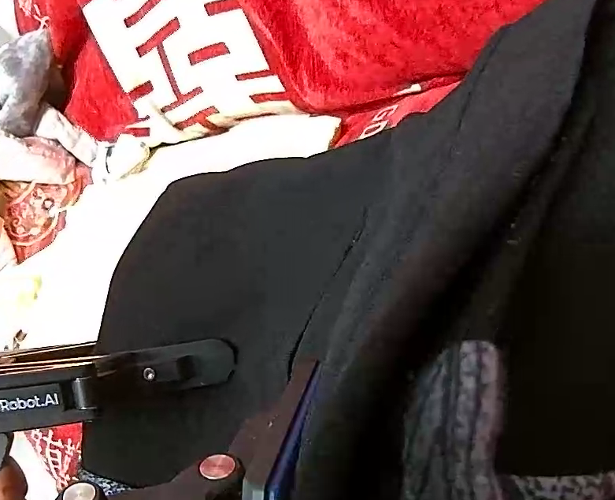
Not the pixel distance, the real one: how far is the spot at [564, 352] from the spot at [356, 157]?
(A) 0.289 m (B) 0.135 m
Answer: (B) 0.135 m
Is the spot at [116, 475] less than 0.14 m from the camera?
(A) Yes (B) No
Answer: (B) No
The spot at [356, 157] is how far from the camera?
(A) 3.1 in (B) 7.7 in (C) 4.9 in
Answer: (B) 7.7 in
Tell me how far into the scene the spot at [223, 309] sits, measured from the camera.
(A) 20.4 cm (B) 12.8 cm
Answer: (A) 20.4 cm
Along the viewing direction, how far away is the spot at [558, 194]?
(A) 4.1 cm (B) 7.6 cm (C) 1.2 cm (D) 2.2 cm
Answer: (B) 7.6 cm
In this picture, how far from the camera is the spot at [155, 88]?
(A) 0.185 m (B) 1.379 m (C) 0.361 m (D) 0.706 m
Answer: (D) 0.706 m
